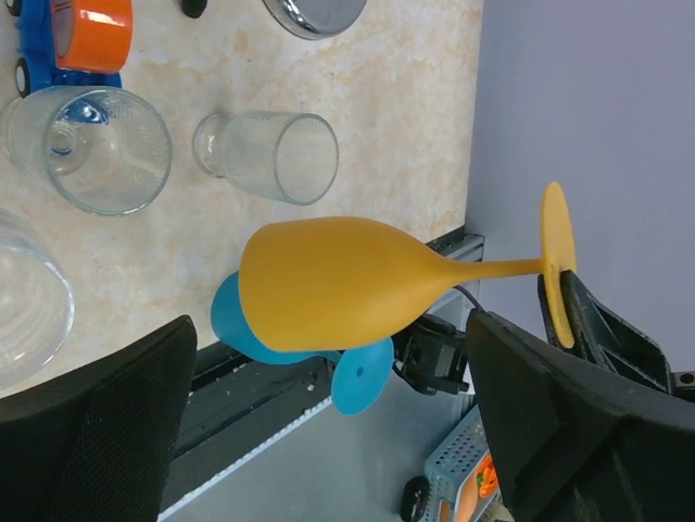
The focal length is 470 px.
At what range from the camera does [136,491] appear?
100mm

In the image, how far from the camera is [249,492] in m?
0.562

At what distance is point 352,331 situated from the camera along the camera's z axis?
0.251 m

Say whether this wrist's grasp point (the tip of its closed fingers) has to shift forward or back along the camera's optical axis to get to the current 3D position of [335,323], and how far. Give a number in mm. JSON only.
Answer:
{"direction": "forward", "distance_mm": 100}

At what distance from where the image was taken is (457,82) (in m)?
0.676

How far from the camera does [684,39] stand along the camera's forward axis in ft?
1.953

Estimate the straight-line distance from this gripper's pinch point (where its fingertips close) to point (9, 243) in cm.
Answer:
12.8

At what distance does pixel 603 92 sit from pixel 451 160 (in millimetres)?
229

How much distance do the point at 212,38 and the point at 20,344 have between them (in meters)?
0.304

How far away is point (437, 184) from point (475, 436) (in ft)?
1.733

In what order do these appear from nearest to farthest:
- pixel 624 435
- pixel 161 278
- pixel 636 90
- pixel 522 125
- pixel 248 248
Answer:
pixel 624 435, pixel 248 248, pixel 161 278, pixel 636 90, pixel 522 125

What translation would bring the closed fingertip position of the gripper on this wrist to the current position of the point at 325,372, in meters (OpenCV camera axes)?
(-0.026, 0.125, 0.459)

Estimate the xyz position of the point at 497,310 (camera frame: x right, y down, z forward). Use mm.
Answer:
(285, 94, 897)

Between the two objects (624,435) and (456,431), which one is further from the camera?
(456,431)

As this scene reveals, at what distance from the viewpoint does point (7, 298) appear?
6.62 inches

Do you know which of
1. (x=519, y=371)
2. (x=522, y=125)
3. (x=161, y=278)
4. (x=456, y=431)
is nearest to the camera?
(x=519, y=371)

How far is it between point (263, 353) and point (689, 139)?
0.611m

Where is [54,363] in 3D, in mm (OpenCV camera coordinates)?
(-229, 80, 359)

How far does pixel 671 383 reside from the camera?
0.782ft

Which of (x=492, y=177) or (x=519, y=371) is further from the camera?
(x=492, y=177)

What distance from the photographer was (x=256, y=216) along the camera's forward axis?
0.470 metres

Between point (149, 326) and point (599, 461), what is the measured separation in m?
0.401

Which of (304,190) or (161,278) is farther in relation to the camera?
(161,278)

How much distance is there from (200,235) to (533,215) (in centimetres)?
58.0

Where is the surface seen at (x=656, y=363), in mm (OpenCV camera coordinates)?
(159, 53, 243)

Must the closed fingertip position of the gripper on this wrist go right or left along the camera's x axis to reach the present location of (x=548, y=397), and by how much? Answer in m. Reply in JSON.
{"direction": "right", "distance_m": 0.043}

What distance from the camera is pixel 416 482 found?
888 millimetres
